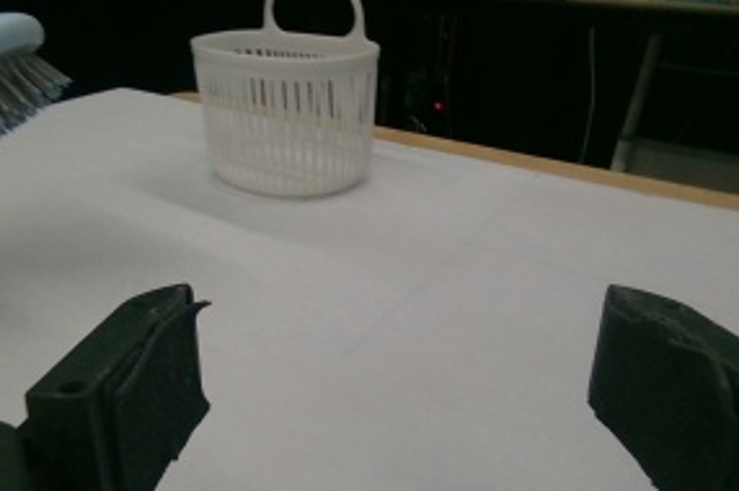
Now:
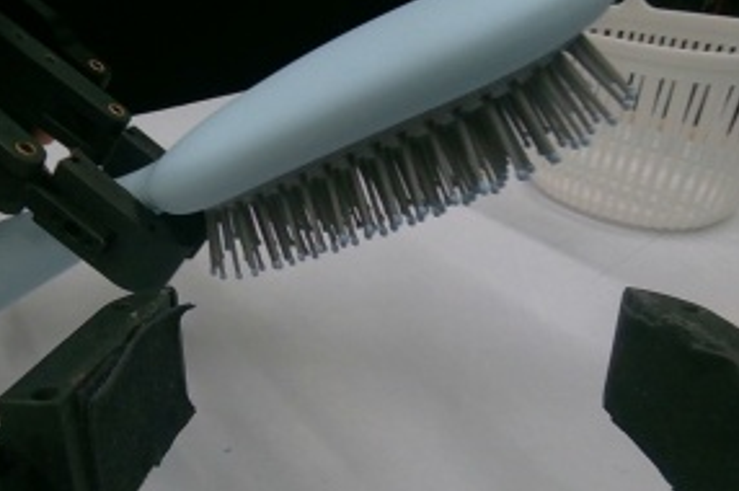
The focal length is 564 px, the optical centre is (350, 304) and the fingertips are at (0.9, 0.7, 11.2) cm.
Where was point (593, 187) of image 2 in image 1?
[255, 170]
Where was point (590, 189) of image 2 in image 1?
[253, 172]
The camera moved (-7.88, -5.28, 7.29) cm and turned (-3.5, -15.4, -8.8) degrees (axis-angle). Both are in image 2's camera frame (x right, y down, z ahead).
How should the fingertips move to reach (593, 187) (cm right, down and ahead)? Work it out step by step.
Same point in image 1: (255, 170)
Lens distortion: small
With the camera's turn undone = (255, 170) rotated by (3.5, 15.4, 8.8) degrees = (431, 132)
Parallax in x = 431 − 593 = -162 px
Pixels from centre = 431 − 350 = 81 px
Depth = (focal length × move right − pixels from centre × move ahead) / parallax = (564 × (-7.88) − 81 × 7.29) / (-162) = (-4444.32 − 590.49) / (-162) = -5034.81 / (-162) = 31.1 cm
Right of the camera = (x − centre x) × depth / focal length = (593 − 350) × 31.1 / 564 = 13.4 cm
Down from the camera = (y − centre y) × depth / focal length = (187 − 304) × 31.1 / 564 = -6.5 cm
Offset = (right, down, depth) − fingertips = (13.4, -6.5, 31.1) − (0.9, 0.7, 11.2) = (12.5, -7.2, 19.9) cm
Would closing now pinch that exact spot? no
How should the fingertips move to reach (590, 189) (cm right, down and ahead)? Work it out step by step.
Same point in image 1: (253, 172)
Lens distortion: small
With the camera's turn undone = (253, 172) rotated by (3.5, 15.4, 8.8) degrees = (429, 134)
Parallax in x = 429 − 590 = -161 px
Pixels from centre = 429 − 350 = 79 px
Depth = (focal length × move right − pixels from centre × move ahead) / parallax = (564 × (-7.88) − 79 × 7.29) / (-161) = (-4444.32 − 575.91) / (-161) = -5020.23 / (-161) = 31.2 cm
Right of the camera = (x − centre x) × depth / focal length = (590 − 350) × 31.2 / 564 = 13.3 cm
Down from the camera = (y − centre y) × depth / focal length = (189 − 304) × 31.2 / 564 = -6.4 cm
Offset = (right, down, depth) − fingertips = (13.3, -6.4, 31.2) − (0.9, 0.7, 11.2) = (12.4, -7.1, 20.0) cm
Would closing now pinch that exact spot? no
